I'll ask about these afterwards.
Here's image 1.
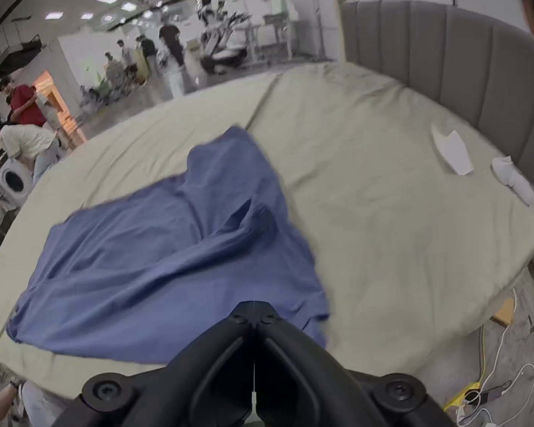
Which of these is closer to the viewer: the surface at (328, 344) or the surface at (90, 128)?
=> the surface at (328, 344)
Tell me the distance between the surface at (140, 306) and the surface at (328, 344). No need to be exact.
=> 221 mm
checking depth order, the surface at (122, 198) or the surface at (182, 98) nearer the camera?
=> the surface at (122, 198)
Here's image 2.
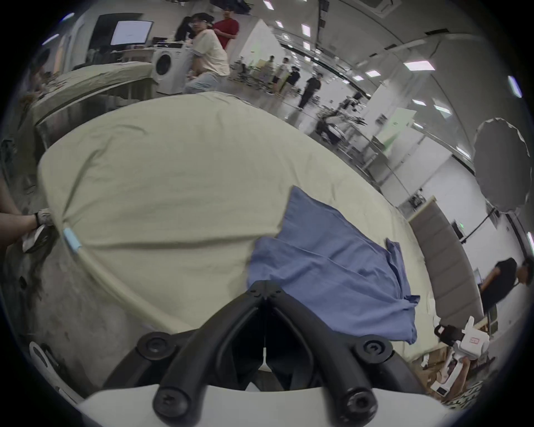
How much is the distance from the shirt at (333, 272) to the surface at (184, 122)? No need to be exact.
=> 606 mm
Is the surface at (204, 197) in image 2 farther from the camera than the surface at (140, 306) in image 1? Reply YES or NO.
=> YES
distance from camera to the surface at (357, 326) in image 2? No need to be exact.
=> 234 mm
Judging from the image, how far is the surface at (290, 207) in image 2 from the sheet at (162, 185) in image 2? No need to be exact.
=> 289 mm
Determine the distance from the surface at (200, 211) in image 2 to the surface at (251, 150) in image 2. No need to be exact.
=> 302 mm
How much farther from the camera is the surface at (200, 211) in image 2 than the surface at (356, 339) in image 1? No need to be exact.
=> 84 mm
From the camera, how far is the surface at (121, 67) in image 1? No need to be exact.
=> 4082 mm
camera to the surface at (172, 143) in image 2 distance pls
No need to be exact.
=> 336 mm
